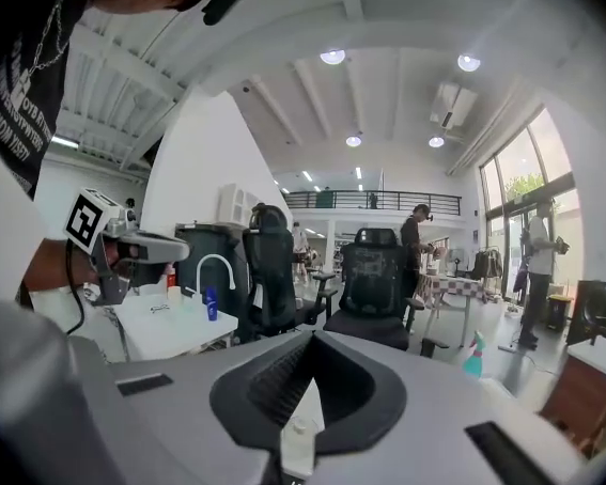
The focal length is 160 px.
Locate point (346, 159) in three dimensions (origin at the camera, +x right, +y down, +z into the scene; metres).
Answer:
(1.900, -3.701, 6.607)

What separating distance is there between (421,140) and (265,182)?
626.4 cm

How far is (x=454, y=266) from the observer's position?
3.77m

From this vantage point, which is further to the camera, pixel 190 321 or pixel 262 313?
pixel 262 313

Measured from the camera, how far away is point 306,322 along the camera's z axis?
3.610ft

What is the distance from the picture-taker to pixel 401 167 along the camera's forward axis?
5658 mm

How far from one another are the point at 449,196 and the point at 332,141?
208.77 inches

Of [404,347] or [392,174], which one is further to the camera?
[392,174]

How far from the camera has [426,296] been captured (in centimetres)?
137.2

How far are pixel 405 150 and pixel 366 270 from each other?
22.942 ft

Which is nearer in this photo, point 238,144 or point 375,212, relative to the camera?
point 238,144

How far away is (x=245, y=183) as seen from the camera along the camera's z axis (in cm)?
313.4

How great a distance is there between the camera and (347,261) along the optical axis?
4.336ft

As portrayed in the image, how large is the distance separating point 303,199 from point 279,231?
6412 millimetres

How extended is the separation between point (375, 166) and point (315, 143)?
2860 mm

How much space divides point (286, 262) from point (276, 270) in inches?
4.44

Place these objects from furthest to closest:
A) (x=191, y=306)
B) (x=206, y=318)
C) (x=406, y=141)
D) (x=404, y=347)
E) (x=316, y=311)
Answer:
(x=406, y=141) > (x=316, y=311) > (x=191, y=306) > (x=206, y=318) > (x=404, y=347)

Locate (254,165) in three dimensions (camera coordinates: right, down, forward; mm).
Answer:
(-1068, -1710, 3343)

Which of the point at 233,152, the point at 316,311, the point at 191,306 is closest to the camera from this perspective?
the point at 191,306

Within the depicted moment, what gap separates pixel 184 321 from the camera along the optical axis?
0.70 meters

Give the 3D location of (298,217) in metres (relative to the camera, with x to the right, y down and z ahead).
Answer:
(-0.195, -1.126, 7.177)

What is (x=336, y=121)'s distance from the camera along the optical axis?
5492 mm

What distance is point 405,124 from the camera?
174.82 inches
